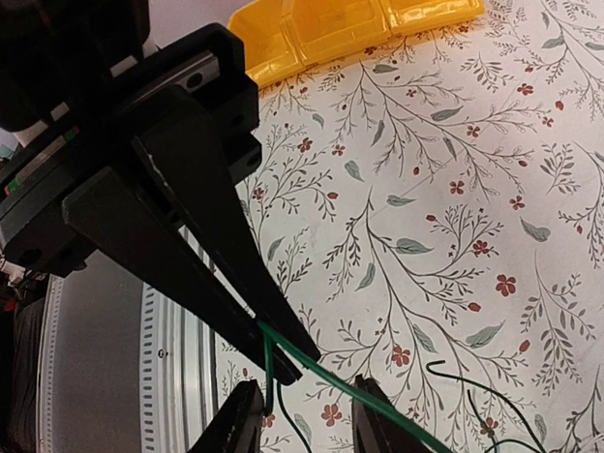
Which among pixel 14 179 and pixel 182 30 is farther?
pixel 182 30

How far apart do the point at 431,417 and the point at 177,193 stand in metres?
0.227

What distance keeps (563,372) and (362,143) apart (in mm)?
276

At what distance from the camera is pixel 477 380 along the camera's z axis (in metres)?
0.194

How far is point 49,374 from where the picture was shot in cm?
48.9

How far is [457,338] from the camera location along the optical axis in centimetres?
21.4

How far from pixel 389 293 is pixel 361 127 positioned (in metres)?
0.180

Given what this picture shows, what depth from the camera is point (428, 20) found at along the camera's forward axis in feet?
1.039

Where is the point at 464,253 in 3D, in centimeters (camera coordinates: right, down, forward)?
(12.7, 2.1, 23.6)

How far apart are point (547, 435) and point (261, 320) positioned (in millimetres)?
223

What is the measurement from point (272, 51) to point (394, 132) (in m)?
0.293

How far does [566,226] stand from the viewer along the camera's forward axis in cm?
19.9

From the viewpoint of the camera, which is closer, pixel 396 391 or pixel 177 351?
pixel 396 391

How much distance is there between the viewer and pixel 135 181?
7.8 cm

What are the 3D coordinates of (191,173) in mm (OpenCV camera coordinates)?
(-28, -13, 79)

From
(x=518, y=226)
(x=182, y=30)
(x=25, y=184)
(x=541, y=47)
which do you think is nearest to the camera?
(x=25, y=184)

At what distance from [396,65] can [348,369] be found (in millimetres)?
332

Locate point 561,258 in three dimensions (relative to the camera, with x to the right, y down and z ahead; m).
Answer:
(0.194, 0.024, 0.193)

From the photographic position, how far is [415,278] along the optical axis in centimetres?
24.9

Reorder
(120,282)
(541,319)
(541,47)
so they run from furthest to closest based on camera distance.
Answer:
(120,282)
(541,47)
(541,319)

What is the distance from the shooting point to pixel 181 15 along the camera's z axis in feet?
1.831

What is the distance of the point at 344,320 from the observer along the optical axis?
0.265m

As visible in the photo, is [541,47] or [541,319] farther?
[541,47]
